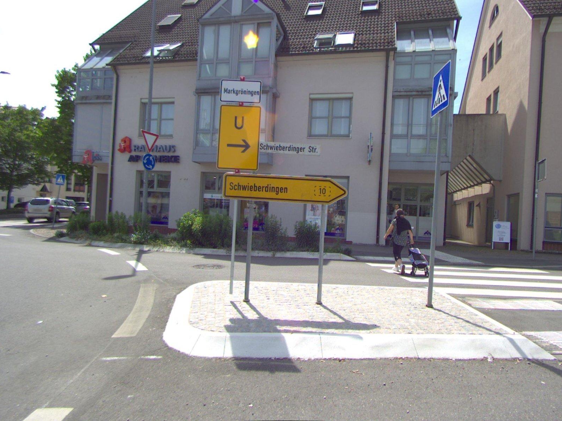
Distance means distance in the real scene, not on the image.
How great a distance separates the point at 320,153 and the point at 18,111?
95.5ft

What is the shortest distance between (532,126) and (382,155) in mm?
6288

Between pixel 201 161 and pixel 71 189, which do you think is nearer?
pixel 201 161

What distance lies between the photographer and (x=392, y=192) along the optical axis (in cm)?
1705

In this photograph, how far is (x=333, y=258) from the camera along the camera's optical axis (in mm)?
9978

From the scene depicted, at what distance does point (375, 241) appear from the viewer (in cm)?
1365

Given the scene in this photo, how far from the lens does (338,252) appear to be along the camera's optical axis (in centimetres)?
1046

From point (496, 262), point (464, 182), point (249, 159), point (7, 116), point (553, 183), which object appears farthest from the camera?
point (7, 116)

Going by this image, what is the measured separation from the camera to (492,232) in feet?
47.9

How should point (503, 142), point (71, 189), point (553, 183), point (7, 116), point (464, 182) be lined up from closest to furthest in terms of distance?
point (553, 183) → point (503, 142) → point (464, 182) → point (7, 116) → point (71, 189)

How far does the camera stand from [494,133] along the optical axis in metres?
16.4

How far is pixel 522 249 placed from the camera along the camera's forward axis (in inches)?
515

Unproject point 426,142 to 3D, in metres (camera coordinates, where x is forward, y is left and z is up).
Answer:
(13.56, -5.74, 2.56)

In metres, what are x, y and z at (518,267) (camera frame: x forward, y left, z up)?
(9.10, -6.32, -1.46)

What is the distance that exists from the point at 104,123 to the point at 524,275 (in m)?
17.9

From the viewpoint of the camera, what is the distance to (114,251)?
33.7ft

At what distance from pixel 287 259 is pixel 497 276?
5.10 m

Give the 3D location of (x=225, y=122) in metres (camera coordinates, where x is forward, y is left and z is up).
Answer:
(4.93, 0.79, 1.20)

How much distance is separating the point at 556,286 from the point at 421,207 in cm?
1076

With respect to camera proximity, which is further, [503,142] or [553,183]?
[503,142]

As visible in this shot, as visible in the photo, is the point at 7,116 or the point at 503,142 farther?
the point at 7,116

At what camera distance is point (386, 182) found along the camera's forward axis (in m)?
15.8

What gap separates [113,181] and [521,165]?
18121mm
